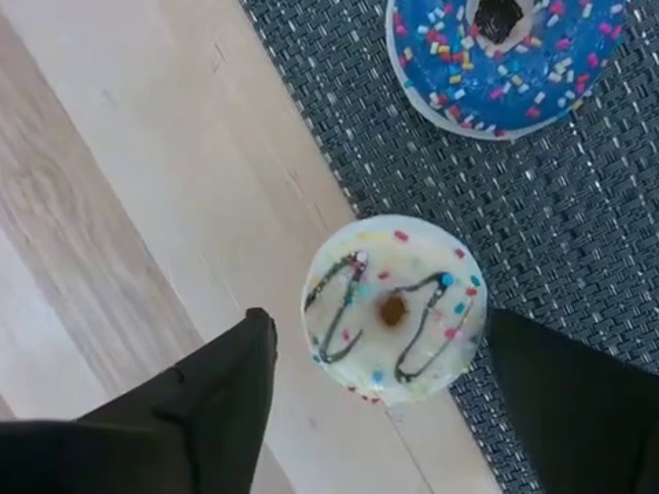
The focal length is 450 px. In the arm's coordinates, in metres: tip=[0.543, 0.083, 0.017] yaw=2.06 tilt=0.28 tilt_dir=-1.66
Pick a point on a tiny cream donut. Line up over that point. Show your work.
Tiny cream donut: at (393, 309)
Spot straight below the gripper: (388, 321)
Gap right in the image ≈ 0.001 m
Gap up in the image ≈ 0.003 m
Image right, in the arm's axes = (cos(yaw), sin(yaw)) = (cos(2.06), sin(2.06)) = (-0.470, 0.883)
Image up, in the arm's axes = (-sin(yaw), cos(yaw)) = (-0.883, -0.470)
Move = gap right × image right + gap up × image up = 0.001 × (-0.470, 0.883) + 0.003 × (-0.883, -0.470) = (-0.003, -0.001) m
Target = tip + move = (0.543, 0.083) + (-0.003, -0.001) = (0.540, 0.082) m
Distance to move = √((-0.003)² + (-0.001)²) = 0.003 m
Lined up before moving (within 0.02 m)? 0.003 < 0.02, so yes
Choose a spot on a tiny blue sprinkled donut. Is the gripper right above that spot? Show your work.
Tiny blue sprinkled donut: at (505, 55)
Spot straight below the gripper: (388, 321)
Gap right in the image ≈ 0.024 m
Gap up in the image ≈ 0.061 m
Image right, in the arm's axes = (cos(yaw), sin(yaw)) = (cos(2.06), sin(2.06)) = (-0.470, 0.883)
Image up, in the arm's axes = (-sin(yaw), cos(yaw)) = (-0.883, -0.470)
Move = gap right × image right + gap up × image up = 0.024 × (-0.470, 0.883) + 0.061 × (-0.883, -0.470) = (-0.065, -0.007) m
Target = tip + move = (0.543, 0.083) + (-0.065, -0.007) = (0.478, 0.076) m
Distance to move = √((-0.065)² + (-0.007)²) = 0.065 m
Lined up (within 0.02 m)? 0.065 ≥ 0.02, so no
